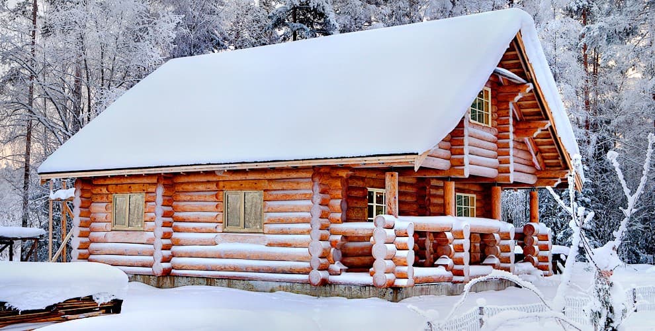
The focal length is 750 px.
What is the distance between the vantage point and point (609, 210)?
33.4 meters

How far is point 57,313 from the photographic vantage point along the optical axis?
9672 mm

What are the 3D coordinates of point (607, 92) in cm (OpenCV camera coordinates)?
(1287, -336, 3428)

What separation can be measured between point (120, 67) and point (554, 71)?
17858mm

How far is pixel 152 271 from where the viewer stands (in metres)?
18.9

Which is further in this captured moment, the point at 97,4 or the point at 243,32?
the point at 243,32

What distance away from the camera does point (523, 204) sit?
3209 cm

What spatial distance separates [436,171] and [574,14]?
70.5ft

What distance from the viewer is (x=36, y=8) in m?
32.7

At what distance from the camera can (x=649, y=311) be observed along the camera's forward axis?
1518 cm

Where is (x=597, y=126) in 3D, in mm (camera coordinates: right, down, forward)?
(12203, -1782, 33781)

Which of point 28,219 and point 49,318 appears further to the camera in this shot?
point 28,219

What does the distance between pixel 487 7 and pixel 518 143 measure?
1461cm

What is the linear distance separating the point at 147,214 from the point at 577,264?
57.4 feet

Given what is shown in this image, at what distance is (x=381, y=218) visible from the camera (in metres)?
15.2

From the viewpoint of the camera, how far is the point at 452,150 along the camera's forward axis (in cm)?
1716

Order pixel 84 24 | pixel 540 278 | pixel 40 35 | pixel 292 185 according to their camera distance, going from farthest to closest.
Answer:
pixel 40 35, pixel 84 24, pixel 540 278, pixel 292 185

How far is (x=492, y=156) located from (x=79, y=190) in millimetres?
11188

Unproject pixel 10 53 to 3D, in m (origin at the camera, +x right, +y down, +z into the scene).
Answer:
(-11.90, -4.20, 27.98)

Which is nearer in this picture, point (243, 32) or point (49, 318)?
point (49, 318)

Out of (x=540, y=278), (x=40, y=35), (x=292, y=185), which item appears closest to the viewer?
(x=292, y=185)

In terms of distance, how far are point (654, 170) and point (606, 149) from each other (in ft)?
9.77

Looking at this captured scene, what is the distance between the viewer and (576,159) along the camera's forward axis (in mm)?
7102
